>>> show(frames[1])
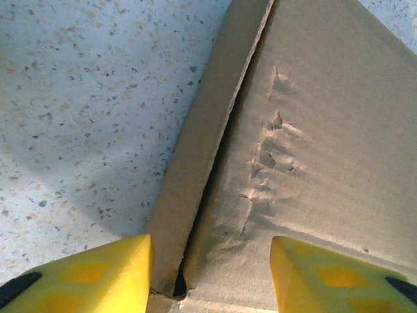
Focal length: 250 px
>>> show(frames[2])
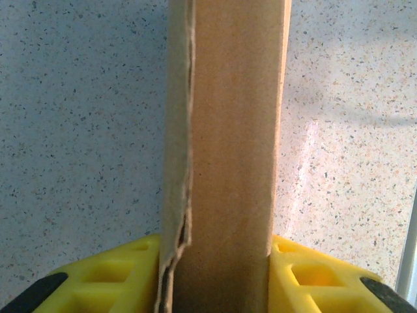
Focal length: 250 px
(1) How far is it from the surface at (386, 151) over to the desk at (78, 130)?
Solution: 31.0 centimetres
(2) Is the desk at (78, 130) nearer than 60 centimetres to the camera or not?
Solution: Yes
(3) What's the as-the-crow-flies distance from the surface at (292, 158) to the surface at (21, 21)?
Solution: 29.2 centimetres
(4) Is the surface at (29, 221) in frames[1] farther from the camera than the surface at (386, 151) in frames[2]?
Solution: No
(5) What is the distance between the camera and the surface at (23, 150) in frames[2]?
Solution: 23.3 centimetres
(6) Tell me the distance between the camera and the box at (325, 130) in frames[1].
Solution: 15.3 centimetres
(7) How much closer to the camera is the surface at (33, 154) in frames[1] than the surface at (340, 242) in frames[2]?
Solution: 12.9 centimetres
